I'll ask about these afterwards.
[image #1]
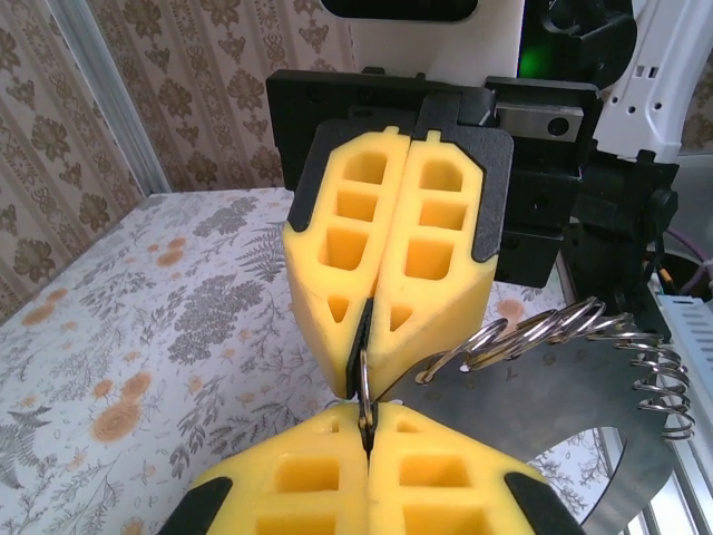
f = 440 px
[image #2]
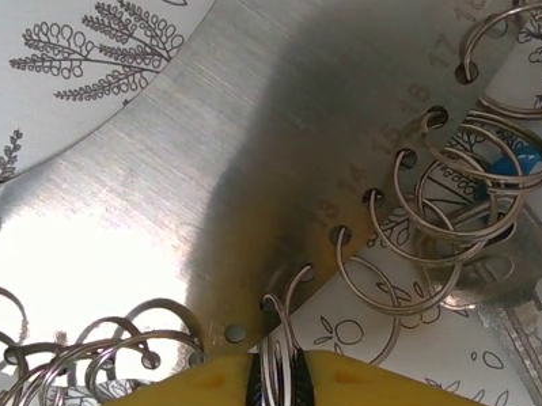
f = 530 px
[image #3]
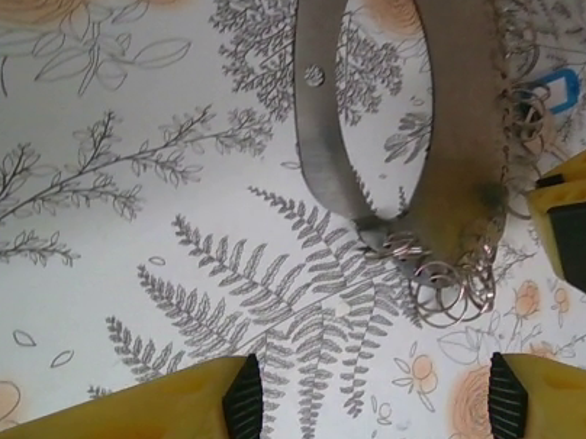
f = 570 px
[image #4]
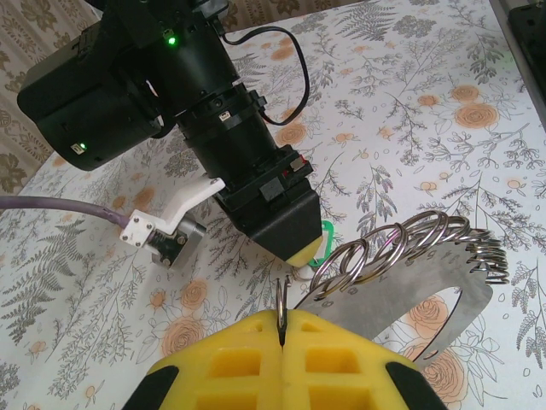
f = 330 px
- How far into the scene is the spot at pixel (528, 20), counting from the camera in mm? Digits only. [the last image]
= 404
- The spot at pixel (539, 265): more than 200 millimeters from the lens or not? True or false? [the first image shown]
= false
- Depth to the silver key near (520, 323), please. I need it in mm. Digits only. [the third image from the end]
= 110
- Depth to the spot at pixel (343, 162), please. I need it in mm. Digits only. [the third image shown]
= 228
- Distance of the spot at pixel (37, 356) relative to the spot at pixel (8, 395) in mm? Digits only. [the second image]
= 12
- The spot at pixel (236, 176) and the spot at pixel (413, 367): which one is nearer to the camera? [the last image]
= spot at pixel (413, 367)
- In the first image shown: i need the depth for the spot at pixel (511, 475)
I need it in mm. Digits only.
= 63
